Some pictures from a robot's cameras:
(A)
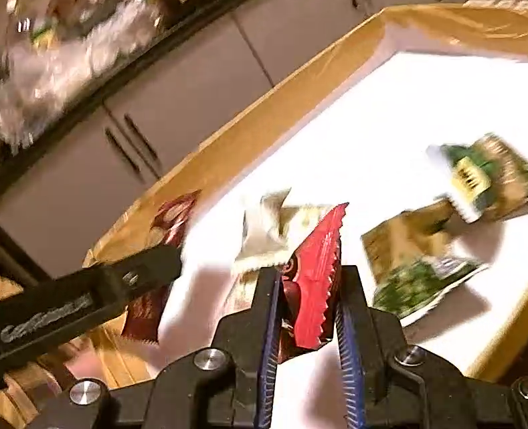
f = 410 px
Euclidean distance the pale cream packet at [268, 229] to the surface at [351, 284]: 101 mm
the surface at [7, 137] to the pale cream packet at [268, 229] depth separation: 650 mm
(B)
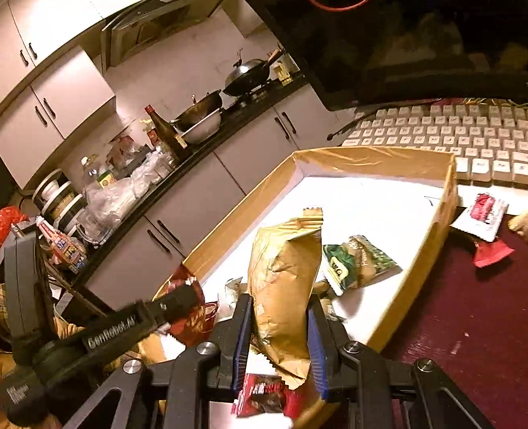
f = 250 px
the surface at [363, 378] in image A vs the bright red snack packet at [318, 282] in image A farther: the bright red snack packet at [318, 282] in image A
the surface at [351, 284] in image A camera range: 112 mm
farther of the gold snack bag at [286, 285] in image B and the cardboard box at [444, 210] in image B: the cardboard box
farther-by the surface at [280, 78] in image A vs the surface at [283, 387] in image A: 889 mm
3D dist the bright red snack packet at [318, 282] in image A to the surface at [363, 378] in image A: 35 mm
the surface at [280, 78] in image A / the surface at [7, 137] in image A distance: 734 mm
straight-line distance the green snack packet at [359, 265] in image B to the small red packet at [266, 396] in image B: 119 mm
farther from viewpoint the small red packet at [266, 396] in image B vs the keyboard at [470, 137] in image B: the keyboard
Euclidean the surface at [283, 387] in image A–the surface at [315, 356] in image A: 20 mm
